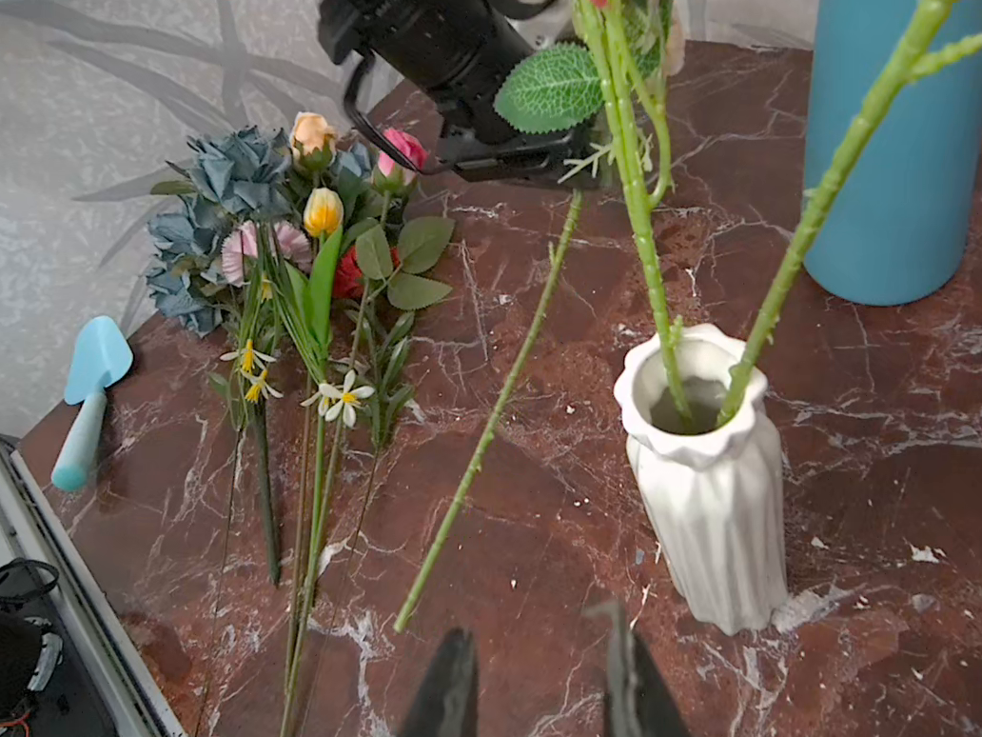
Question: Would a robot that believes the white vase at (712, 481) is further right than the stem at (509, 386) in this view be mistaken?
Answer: no

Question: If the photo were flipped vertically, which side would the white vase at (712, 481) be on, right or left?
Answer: right

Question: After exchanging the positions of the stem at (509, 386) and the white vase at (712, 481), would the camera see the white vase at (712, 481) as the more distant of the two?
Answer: yes

